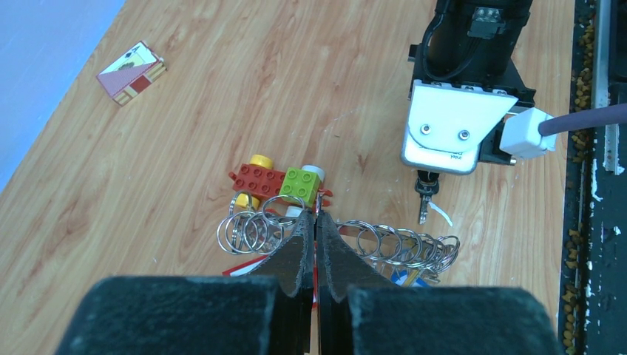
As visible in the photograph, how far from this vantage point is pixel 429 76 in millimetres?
223

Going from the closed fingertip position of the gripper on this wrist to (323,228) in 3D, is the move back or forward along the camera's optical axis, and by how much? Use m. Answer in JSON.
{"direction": "back", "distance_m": 0.028}

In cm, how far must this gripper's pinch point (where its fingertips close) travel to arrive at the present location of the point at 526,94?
16.2

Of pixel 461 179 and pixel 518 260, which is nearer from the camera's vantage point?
pixel 518 260

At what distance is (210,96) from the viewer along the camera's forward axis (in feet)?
1.480

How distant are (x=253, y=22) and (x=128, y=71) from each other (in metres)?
0.203

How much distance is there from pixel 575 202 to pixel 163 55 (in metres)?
0.581

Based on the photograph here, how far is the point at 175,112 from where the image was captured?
0.453m

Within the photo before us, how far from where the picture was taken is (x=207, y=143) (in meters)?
0.421

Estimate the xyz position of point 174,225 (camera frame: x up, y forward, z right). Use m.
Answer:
(-0.054, 0.386, -0.176)

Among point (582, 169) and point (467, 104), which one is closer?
point (467, 104)

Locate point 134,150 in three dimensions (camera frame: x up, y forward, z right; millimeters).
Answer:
(42, 442, -257)

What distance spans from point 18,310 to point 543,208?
602 millimetres

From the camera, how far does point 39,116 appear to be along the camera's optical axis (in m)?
0.496

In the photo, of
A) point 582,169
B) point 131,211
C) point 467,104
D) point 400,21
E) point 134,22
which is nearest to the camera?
point 467,104

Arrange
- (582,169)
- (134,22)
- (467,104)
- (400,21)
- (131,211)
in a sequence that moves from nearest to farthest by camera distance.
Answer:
(467,104), (582,169), (131,211), (400,21), (134,22)

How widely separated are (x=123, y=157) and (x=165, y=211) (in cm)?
11.8

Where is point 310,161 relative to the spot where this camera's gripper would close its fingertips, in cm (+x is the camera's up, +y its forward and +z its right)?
(4.0, 23.1, -0.9)

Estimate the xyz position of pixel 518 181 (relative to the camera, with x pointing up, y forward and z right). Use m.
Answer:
(-0.001, 0.325, 0.204)

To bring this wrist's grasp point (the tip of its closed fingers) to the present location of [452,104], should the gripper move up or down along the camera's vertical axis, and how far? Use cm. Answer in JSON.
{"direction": "up", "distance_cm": 5.9}

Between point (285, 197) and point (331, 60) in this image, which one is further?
point (331, 60)

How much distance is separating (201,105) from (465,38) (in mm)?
356

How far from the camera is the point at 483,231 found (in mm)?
314

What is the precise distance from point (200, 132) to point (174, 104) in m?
0.071

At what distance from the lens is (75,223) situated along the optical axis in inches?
16.36

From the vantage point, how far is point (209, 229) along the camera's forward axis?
0.374 metres

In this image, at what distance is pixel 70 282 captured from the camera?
384mm
